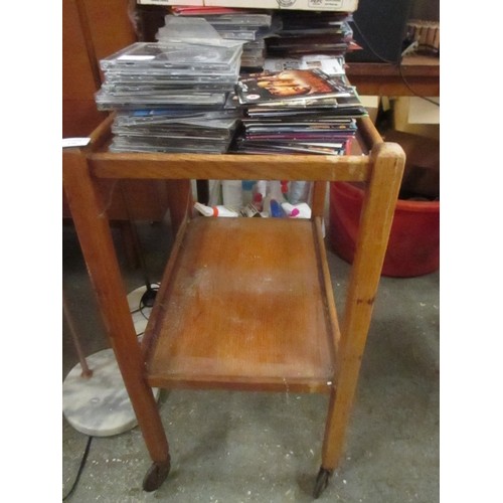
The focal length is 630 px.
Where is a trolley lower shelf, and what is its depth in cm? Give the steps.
Location: (244, 308)
Edge pixels: (146, 350), (327, 276)
Size in pixels = √((327 − 146)² + (350 − 276)²) = 196 px
True size ≈ 30.1 cm
Distance = focal length × true size / size in pixels = 630 × 30.1 / 196 = 96.8 cm
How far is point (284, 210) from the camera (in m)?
1.590
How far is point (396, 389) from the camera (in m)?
1.218
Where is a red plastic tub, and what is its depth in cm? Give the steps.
Location: (402, 235)
Edge pixels: (330, 209), (439, 250)
Size in pixels = √((439 − 330)² + (250 − 209)²) = 116 px
True size ≈ 26.5 cm
Distance = focal length × true size / size in pixels = 630 × 26.5 / 116 = 143.9 cm
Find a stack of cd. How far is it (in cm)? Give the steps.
Location: (172, 93)
Edge pixels: (99, 109), (238, 69)
Size in pixels = √((238 − 99)² + (109 − 69)²) = 145 px
True size ≈ 16.5 cm
Distance = focal length × true size / size in pixels = 630 × 16.5 / 145 = 71.7 cm
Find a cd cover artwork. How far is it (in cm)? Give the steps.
Location: (289, 86)
Edge pixels: (236, 90), (350, 88)
Size in pixels = √((350 − 236)² + (90 − 88)²) = 114 px
True size ≈ 13.6 cm
Distance = focal length × true size / size in pixels = 630 × 13.6 / 114 = 75.2 cm
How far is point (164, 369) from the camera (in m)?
0.877
